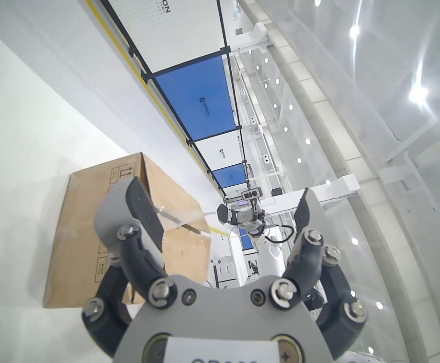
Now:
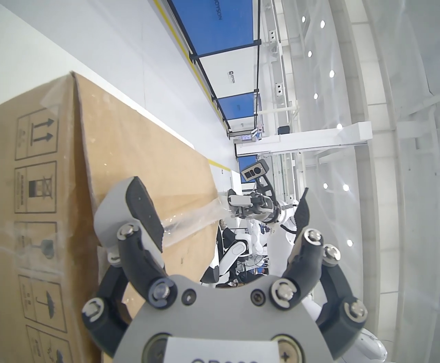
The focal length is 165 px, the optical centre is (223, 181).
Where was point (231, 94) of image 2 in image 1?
[223, 166]
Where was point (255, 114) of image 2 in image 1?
[247, 180]
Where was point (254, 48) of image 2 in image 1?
[237, 131]
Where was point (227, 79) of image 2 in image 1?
[219, 155]
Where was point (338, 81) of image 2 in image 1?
[315, 146]
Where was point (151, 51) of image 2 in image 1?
[157, 141]
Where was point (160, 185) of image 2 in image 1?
[168, 202]
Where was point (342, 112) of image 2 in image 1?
[327, 170]
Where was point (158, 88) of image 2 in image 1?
[162, 166]
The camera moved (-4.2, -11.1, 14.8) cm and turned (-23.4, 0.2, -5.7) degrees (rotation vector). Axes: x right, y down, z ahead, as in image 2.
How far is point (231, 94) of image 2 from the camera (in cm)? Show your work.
Same point in image 1: (223, 166)
Lens distortion: small
Without the rotation = (223, 166) rotated by (23.4, -0.2, 5.7) degrees = (228, 91)
Shift in x = 228 - 231 = -3 px, too small to triangulate
Depth by eye ~ 393.2 cm
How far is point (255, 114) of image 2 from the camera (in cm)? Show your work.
Same point in image 1: (247, 180)
Lens distortion: small
Without the rotation = (247, 180) rotated by (23.4, -0.2, 5.7) degrees = (252, 111)
Shift in x = 252 - 255 = -3 px, too small to triangulate
Depth by eye ~ 518.8 cm
